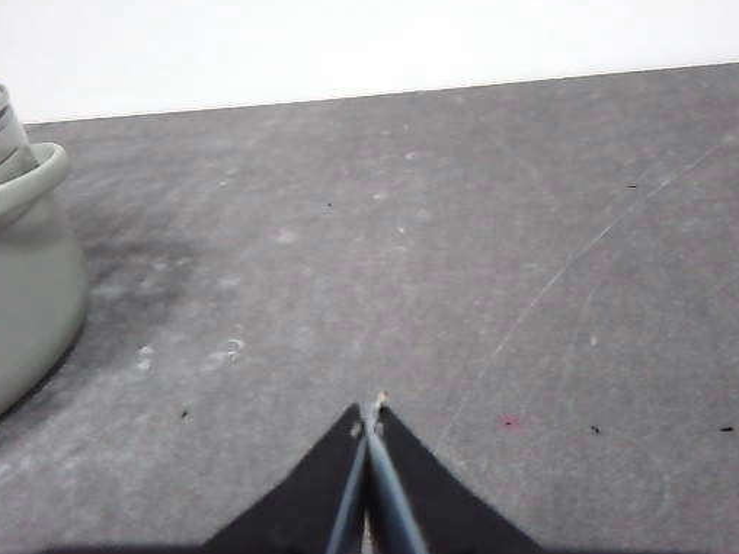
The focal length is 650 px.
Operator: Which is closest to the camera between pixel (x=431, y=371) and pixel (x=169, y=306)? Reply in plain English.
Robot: Of pixel (x=431, y=371) and pixel (x=169, y=306), the camera is closer to pixel (x=431, y=371).
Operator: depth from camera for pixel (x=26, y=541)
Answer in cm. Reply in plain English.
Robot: In camera coordinates, pixel (x=26, y=541) has a depth of 27.1 cm.
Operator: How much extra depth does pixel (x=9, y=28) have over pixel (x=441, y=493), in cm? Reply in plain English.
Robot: From the viewpoint, pixel (x=9, y=28) is farther than pixel (x=441, y=493) by approximately 69.3 cm.
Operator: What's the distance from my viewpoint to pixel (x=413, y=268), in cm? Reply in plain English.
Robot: The camera is separated from pixel (x=413, y=268) by 41.9 cm.
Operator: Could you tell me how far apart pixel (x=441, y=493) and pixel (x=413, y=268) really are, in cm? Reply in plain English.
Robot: The actual distance between pixel (x=441, y=493) and pixel (x=413, y=268) is close to 33.0 cm.
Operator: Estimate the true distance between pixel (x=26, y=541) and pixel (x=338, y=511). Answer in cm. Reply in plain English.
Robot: The real-world distance between pixel (x=26, y=541) and pixel (x=338, y=511) is approximately 24.3 cm.
